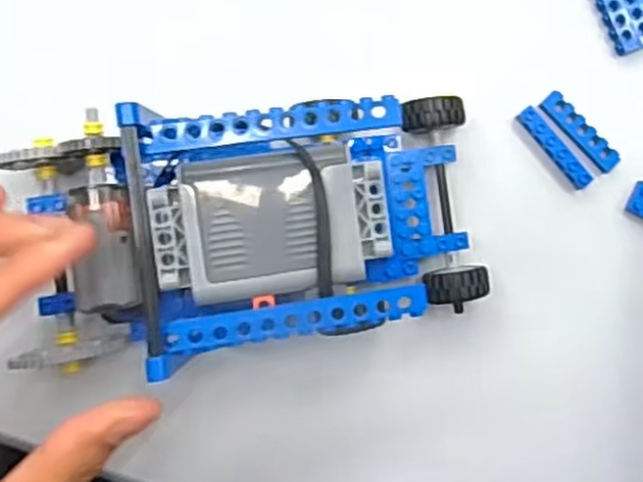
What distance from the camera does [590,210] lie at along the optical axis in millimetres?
333

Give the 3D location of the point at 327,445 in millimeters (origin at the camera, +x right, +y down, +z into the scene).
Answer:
(6, 92, 349)

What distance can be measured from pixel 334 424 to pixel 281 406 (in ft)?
0.084

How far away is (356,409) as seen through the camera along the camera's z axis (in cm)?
35.0

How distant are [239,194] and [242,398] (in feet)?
0.346

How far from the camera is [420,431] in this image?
0.347m

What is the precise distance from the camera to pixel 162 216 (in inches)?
11.58

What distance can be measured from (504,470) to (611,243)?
0.118 metres

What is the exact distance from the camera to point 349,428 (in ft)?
1.146

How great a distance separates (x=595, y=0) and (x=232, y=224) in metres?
0.203

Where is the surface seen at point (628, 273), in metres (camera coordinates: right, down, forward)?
(0.150, 0.018, 0.333)

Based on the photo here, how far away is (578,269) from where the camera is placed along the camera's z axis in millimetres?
336

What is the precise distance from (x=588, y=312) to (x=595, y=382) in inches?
1.33

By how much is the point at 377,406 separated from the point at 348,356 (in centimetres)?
2.7

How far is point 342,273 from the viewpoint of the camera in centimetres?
29.0

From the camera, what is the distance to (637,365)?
1.098ft

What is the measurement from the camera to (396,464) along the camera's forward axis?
0.346 metres

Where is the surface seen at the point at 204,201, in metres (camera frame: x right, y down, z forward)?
(-0.041, -0.016, 0.289)
